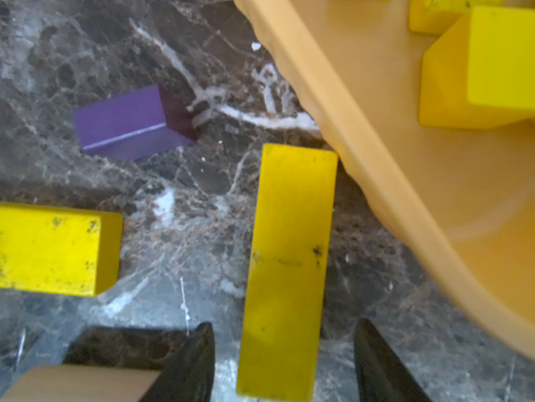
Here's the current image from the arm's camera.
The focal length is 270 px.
<question>How much lateral travel brings the tool tip in line with the orange-yellow plastic oval tub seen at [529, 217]?</question>
<answer>Right: 10.0 cm.</answer>
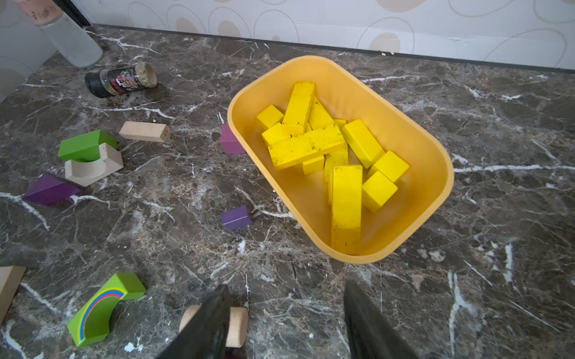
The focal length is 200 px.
<question>How much lateral travel brings the tool tip in line with the plain wooden cylinder?</question>
<answer>Left: 4.7 cm.</answer>
